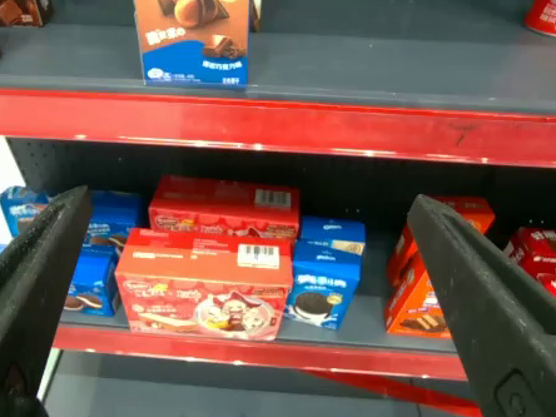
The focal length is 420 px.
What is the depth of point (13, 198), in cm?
72.0
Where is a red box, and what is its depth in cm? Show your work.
Position in the image: (207, 292)
Opposite edges: (117, 277), (288, 293)
Span in the image = sqrt((288 - 117)^2 + (293 - 277)^2) = 172 px
Real span ≈ 22.5 cm
Distance = focal length * real span / span in the image = 420 * 22.5 / 172 = 54.9 cm
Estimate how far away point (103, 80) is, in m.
0.348
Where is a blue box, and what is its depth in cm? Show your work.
Position in the image: (192, 43)
Opposite edges: (139, 43), (248, 43)
Span in the image = 248 - 139 = 109 px
Real span ≈ 8.4 cm
Distance = focal length * real span / span in the image = 420 * 8.4 / 109 = 32.4 cm
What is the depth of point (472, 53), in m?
0.403
